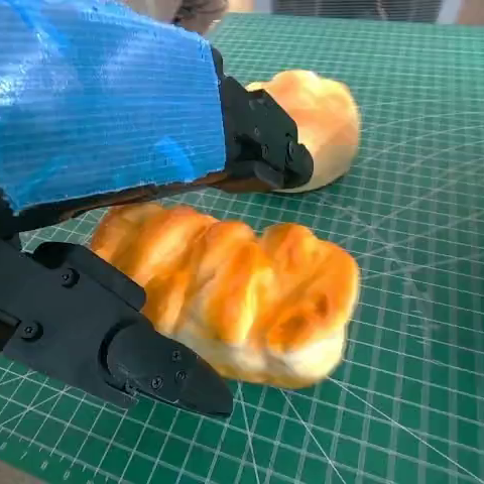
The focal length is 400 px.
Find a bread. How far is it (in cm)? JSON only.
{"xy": [324, 110], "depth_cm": 20.2}
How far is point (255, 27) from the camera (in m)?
0.381
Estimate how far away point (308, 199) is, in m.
0.219
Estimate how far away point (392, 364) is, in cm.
15.5
